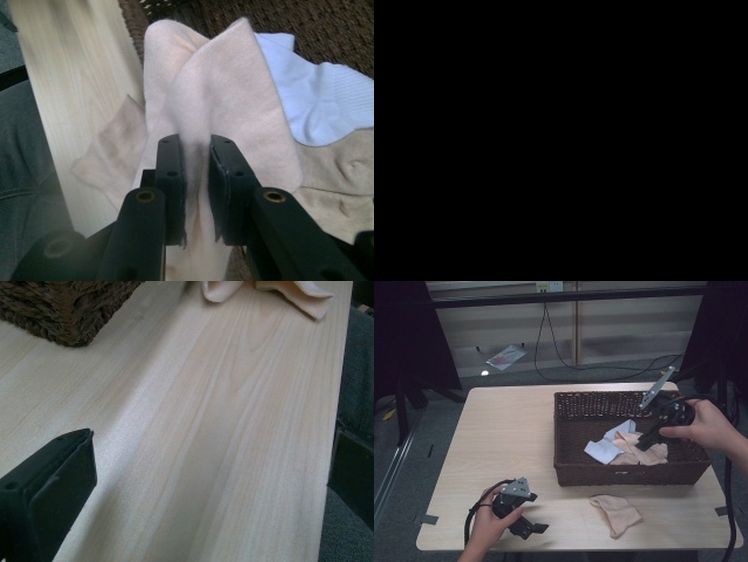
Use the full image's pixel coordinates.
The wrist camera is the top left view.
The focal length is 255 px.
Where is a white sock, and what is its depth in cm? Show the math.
Position in the image: (333, 100)
Endpoints: (307, 145), (349, 67)
Size in pixels = √((349 − 307)² + (145 − 67)²) = 89 px
Actual size ≈ 8.7 cm
Depth = focal length × actual size / size in pixels = 255 × 8.7 / 89 = 24.9 cm
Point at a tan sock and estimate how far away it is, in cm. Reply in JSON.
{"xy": [351, 176], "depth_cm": 22.5}
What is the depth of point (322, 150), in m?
0.239
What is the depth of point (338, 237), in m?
0.235
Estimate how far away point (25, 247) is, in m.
0.375
